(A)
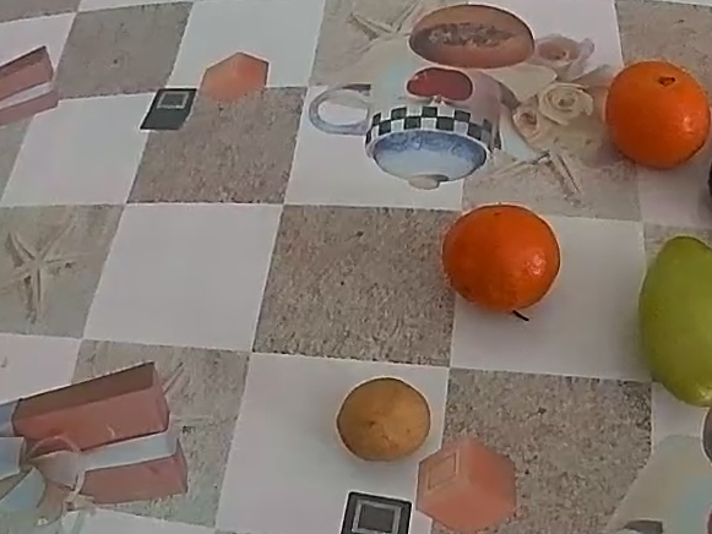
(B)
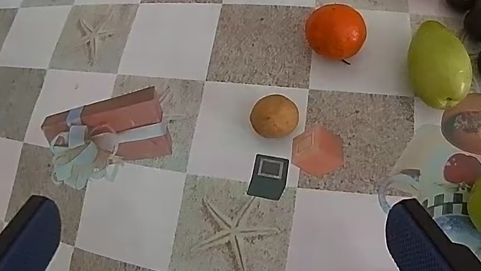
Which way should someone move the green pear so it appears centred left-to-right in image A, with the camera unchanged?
Left.
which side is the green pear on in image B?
Right.
